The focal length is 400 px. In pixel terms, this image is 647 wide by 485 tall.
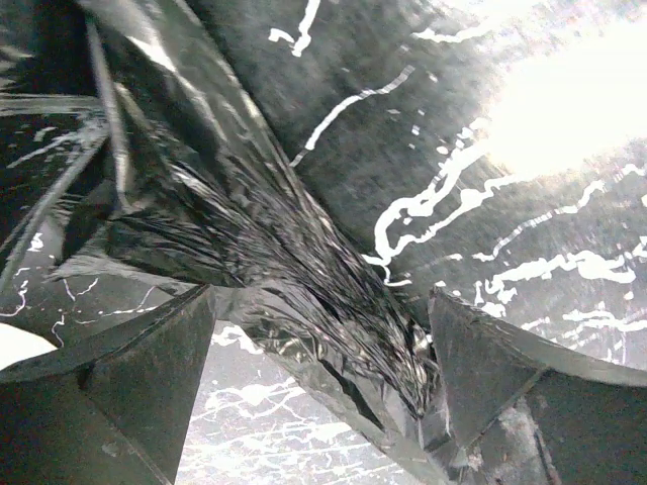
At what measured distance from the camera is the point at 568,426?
2.52 inches

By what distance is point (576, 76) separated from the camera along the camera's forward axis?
0.121 meters

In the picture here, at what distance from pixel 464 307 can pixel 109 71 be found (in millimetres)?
135

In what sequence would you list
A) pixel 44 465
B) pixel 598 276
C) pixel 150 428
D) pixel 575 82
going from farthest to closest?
pixel 598 276 → pixel 575 82 → pixel 150 428 → pixel 44 465

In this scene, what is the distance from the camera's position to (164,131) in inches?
5.43

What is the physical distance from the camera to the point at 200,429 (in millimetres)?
246

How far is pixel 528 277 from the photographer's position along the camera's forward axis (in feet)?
0.519

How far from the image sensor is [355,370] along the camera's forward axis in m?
0.176

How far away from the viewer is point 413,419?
0.177 m

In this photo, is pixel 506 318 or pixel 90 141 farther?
pixel 506 318

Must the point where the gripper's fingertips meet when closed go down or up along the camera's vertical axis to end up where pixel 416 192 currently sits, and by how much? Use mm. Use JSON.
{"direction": "up", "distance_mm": 39}

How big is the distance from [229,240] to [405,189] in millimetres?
69

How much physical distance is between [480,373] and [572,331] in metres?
0.096

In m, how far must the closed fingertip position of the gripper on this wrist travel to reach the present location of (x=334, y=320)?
0.022

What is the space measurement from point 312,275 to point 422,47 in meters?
0.089

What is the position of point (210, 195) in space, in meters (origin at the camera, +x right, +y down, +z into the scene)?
(-0.042, -0.019, 0.144)

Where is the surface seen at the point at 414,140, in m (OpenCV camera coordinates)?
(0.032, -0.037, 0.138)

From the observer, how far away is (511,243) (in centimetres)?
15.2

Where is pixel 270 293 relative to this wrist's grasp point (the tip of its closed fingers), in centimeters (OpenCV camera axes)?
(-2.1, 0.0, 1.3)

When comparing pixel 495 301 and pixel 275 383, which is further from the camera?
pixel 275 383

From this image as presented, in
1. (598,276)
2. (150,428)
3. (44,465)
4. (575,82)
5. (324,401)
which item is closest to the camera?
(44,465)

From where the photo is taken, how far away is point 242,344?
20.1 cm

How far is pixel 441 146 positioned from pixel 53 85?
12.6cm

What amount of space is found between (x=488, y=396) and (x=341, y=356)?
0.086 metres

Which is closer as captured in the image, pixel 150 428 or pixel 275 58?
pixel 150 428

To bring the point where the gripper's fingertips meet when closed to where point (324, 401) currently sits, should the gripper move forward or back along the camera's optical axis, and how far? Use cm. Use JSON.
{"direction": "forward", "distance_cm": 5.8}

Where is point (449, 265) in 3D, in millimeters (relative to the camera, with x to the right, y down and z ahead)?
(51, 8, 161)
